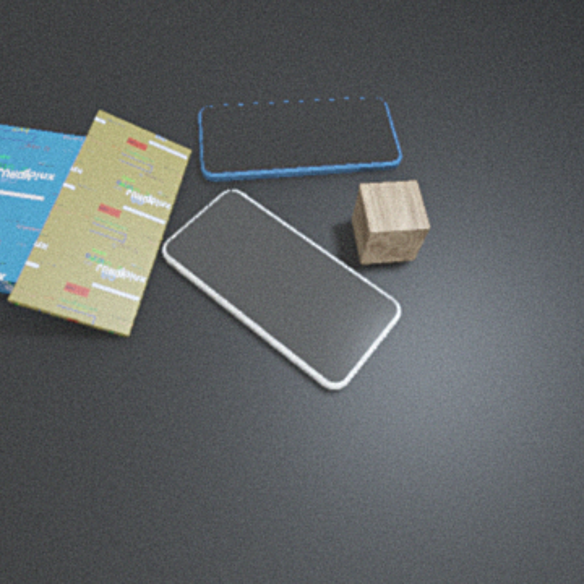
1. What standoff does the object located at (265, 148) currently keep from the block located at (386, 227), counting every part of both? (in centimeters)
4 cm
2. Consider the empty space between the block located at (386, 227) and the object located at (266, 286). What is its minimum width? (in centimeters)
1 cm
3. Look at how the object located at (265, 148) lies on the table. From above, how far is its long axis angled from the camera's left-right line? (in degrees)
7°
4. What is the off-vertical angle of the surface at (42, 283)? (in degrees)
66°
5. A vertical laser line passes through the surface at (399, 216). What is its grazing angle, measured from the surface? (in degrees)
90°
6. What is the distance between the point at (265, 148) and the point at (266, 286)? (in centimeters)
12 cm
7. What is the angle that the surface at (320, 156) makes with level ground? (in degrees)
0°
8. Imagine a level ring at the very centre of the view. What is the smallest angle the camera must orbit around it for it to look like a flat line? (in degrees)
62°
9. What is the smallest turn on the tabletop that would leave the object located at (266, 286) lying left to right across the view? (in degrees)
39°
